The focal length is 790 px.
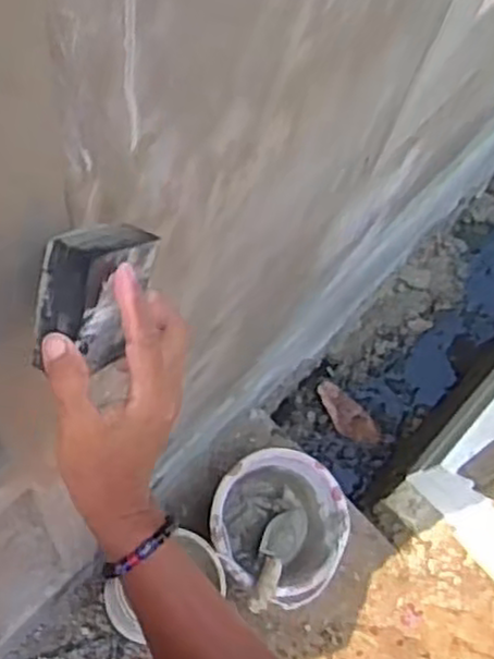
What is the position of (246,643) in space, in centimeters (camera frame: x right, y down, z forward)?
(0.1, 18.3, 44.4)

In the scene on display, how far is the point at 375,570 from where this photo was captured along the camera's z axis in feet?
4.817

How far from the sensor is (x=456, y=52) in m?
0.978

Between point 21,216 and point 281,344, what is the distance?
1002mm

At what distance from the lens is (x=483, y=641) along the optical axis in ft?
4.846

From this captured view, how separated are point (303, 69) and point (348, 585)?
1.025 m

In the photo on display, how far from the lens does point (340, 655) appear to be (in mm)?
1375

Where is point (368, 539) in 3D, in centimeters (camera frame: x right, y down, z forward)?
(22.3, 39.1, 146.0)

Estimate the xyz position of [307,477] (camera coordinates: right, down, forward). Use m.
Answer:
(0.101, 0.253, 1.339)

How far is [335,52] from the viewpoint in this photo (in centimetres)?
69.6

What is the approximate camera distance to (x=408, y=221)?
1.569m

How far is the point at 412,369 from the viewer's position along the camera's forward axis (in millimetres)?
2037

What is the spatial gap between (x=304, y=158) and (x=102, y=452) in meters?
0.463

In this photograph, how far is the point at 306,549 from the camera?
136.8 cm

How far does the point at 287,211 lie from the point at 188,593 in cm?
53.7

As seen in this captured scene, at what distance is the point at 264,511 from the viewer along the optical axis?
1.410m

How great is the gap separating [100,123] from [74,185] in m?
0.040
